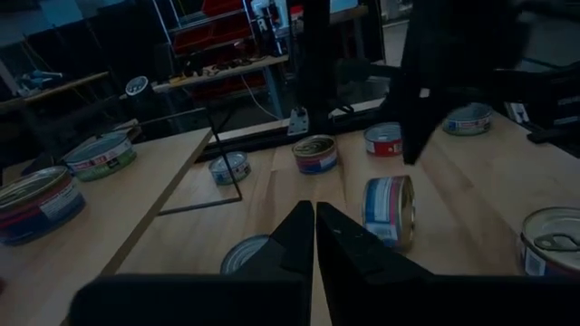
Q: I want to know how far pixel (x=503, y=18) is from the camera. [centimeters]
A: 22.8 cm
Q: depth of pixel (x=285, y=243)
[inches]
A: 2.8 in
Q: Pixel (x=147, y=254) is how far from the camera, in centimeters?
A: 46.2 cm
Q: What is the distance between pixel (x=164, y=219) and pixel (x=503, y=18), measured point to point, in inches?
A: 21.8 in
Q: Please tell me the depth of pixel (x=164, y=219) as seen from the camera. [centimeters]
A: 54.3 cm
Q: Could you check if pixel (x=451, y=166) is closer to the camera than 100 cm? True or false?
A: true
